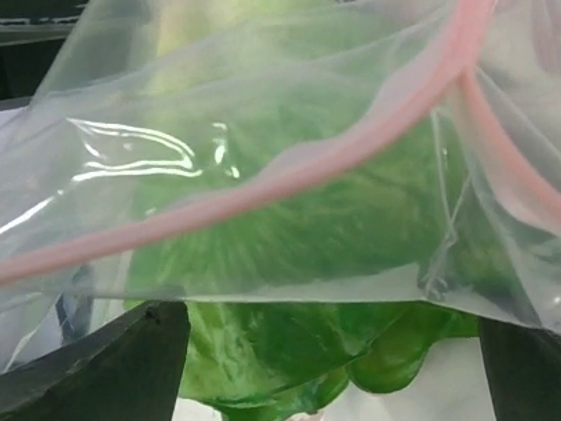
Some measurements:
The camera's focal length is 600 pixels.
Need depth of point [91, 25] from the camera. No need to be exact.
0.19 m

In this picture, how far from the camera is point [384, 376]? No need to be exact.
0.18 m

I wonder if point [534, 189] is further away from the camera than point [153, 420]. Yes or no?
yes

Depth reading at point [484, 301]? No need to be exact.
0.14 m

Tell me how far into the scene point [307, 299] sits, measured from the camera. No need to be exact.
0.15 m

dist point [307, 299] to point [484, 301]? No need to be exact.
0.04 m

